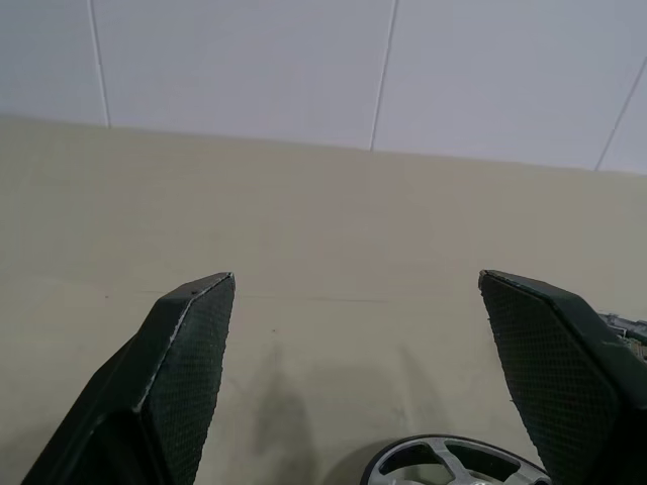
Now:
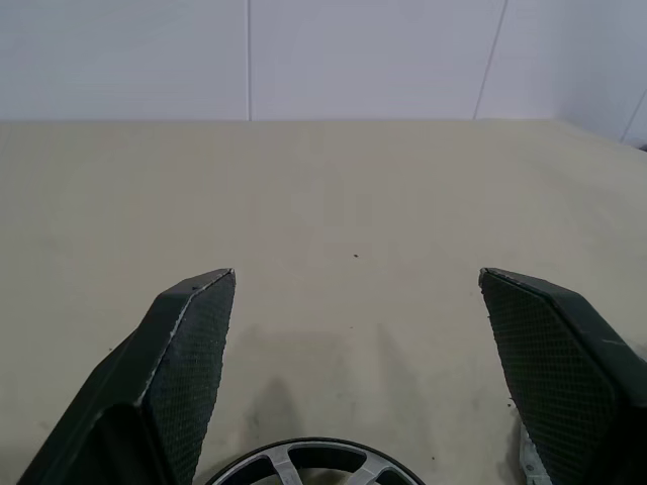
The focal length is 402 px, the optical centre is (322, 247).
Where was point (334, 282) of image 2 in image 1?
[457, 307]
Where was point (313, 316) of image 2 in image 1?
[439, 335]
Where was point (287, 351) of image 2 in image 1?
[416, 362]
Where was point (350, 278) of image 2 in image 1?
[472, 306]
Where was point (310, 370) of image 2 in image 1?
[439, 383]
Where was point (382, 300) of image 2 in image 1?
hidden
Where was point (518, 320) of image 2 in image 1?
on the gripper
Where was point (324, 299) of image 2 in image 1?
[448, 321]
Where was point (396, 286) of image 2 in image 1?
hidden
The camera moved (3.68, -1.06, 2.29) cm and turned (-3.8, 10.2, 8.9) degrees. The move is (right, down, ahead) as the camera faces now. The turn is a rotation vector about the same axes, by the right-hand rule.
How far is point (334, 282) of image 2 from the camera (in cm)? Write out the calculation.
In image 1: (457, 307)
Lens distortion: small
Corrected for the turn = (457, 307) rotated by (3.8, -10.2, -8.9) degrees = (386, 263)
Parallax in x = 386 − 334 = 52 px
Pixels from centre = 386 − 322 = 64 px
Depth = (focal length × move right − pixels from centre × move ahead) ÷ parallax = (402 × 3.68 − 64 × 2.29) ÷ 52 = (1479.36 − 146.56) ÷ 52 = 1332.8 ÷ 52 = 25.6 cm
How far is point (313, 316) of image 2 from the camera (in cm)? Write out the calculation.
In image 1: (439, 335)
Lens distortion: small
Corrected for the turn = (439, 335) rotated by (3.8, -10.2, -8.9) degrees = (373, 292)
Parallax in x = 373 − 313 = 60 px
Pixels from centre = 373 − 322 = 51 px
Depth = (focal length × move right − pixels from centre × move ahead) ÷ parallax = (402 × 3.68 − 51 × 2.29) ÷ 60 = (1479.36 − 116.79) ÷ 60 = 1362.57 ÷ 60 = 22.7 cm
